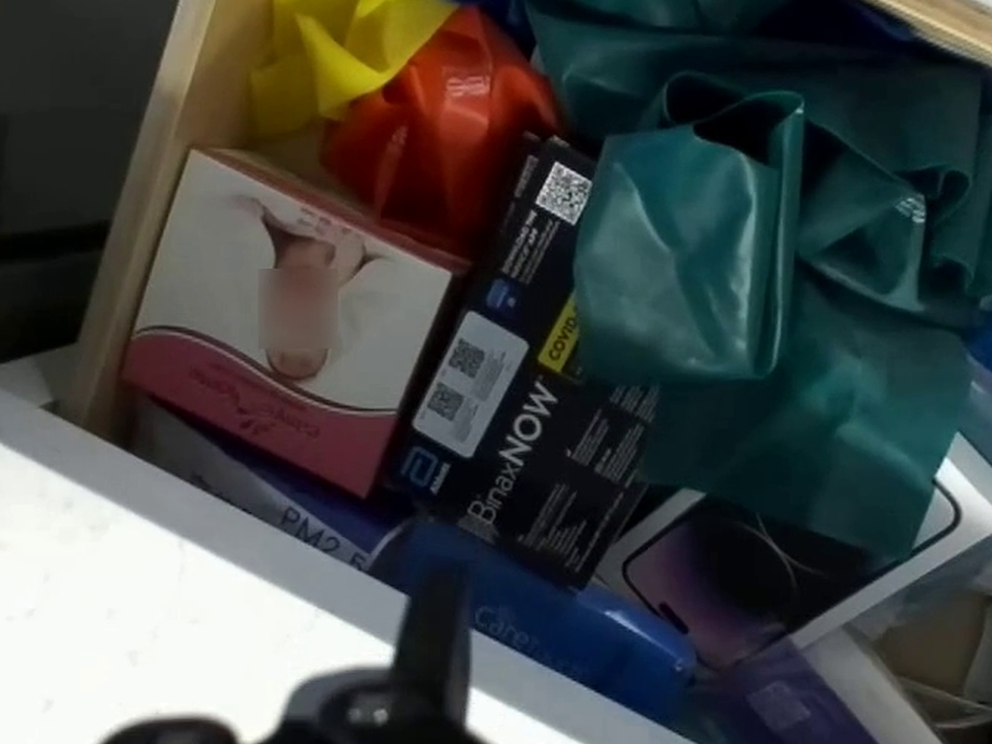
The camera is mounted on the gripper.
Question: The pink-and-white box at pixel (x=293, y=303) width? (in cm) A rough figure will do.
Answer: Looks like 14 cm.

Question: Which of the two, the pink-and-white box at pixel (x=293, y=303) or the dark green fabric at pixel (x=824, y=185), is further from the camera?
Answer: The pink-and-white box is the farther one.

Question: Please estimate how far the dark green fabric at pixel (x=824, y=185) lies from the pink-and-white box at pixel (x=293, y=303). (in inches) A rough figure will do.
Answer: Estimated: 10 in.

